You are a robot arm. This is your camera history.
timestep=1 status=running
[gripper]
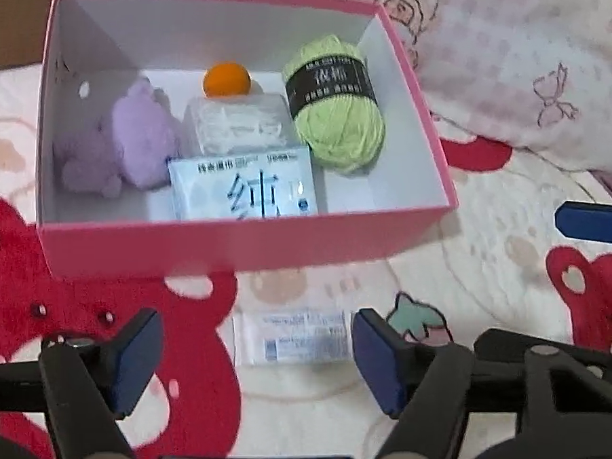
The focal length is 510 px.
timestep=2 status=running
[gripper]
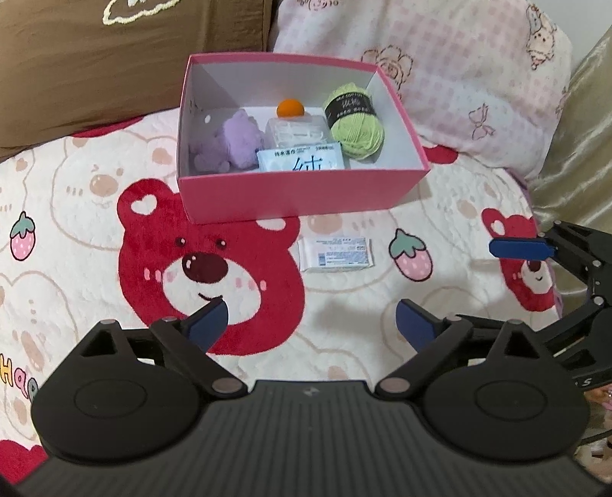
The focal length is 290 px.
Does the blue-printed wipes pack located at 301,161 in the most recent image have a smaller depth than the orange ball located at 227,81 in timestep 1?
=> Yes
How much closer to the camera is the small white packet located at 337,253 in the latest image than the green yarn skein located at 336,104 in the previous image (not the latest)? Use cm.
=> 6.2 cm
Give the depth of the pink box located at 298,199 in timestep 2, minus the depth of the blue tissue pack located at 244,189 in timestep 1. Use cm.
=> -7.0 cm
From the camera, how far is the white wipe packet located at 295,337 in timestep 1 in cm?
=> 36.3 cm
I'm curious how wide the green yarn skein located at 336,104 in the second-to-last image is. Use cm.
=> 7.3 cm
